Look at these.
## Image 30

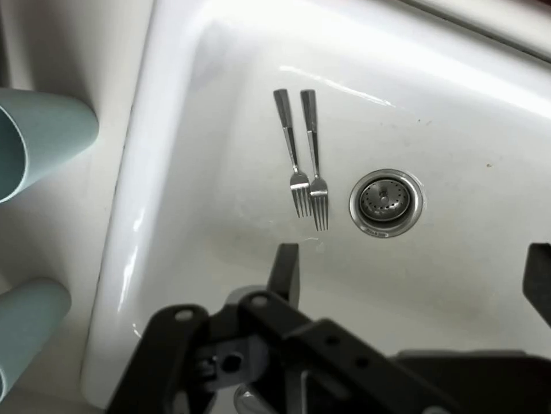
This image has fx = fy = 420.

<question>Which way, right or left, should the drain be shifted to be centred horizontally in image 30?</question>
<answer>Left</answer>
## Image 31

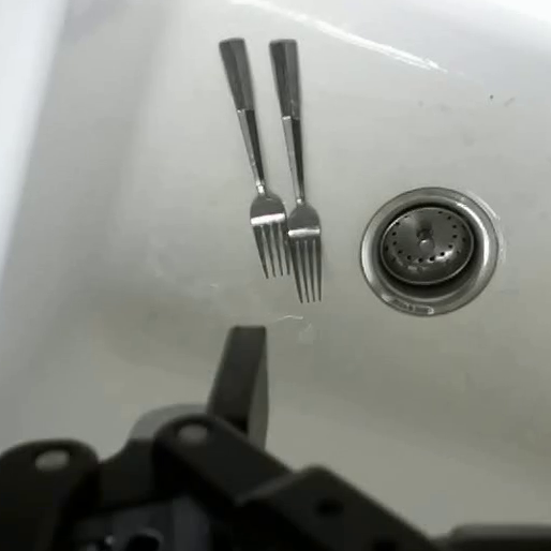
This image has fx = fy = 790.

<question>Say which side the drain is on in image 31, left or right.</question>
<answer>Right</answer>
